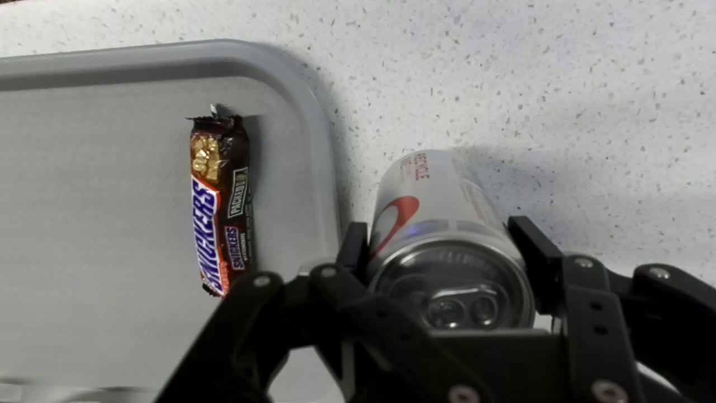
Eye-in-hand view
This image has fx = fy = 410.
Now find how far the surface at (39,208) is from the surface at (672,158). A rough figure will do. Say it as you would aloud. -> Sixteen inches
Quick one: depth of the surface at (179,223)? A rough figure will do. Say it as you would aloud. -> Eleven inches
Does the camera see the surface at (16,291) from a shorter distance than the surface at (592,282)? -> No
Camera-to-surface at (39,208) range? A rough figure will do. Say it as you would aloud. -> Twelve inches
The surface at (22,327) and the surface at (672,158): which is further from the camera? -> The surface at (22,327)
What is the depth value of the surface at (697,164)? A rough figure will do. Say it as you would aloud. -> Nine inches
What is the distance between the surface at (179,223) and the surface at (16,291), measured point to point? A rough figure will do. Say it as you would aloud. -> Seven inches
